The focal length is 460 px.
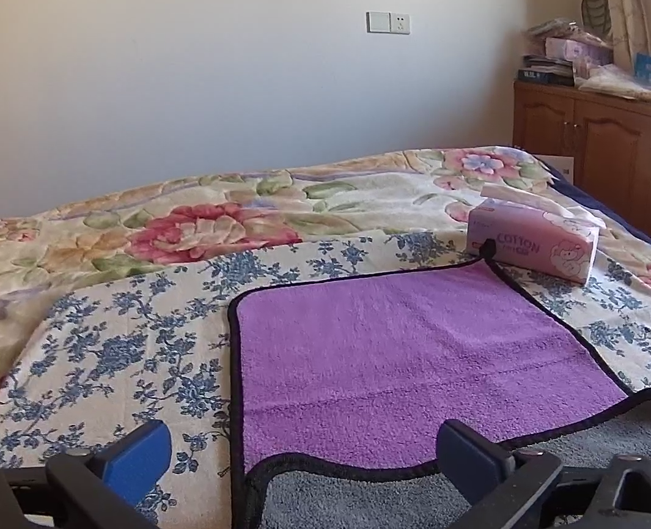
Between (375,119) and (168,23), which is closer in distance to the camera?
(168,23)

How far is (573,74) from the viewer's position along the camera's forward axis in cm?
146.6

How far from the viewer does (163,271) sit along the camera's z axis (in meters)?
0.52

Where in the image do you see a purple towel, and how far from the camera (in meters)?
(400,361), 0.334 meters

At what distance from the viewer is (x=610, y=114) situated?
1278mm

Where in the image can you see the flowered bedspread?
[209, 214]

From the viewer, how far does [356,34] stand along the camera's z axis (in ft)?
5.18

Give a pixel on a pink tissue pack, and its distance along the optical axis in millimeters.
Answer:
(534,247), 484 millimeters

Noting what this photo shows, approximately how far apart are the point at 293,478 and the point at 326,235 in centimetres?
50.9

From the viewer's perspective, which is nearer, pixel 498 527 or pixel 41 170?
pixel 498 527

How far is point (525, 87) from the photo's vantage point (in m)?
1.71

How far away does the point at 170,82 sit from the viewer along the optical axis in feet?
4.88

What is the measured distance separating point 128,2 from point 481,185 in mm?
1346

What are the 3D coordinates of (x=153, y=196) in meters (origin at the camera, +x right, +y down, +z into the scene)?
(-0.340, -0.143, 0.857)

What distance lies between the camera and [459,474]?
0.395 ft

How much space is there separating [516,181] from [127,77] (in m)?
1.33

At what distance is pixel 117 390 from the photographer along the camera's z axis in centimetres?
31.6

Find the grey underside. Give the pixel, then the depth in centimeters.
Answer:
(363, 507), 19.9 centimeters

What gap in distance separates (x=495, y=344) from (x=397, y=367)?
0.09 meters

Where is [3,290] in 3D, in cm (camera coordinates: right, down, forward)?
(-45.8, 2.4, 53.1)

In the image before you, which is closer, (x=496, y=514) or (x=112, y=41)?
(x=496, y=514)
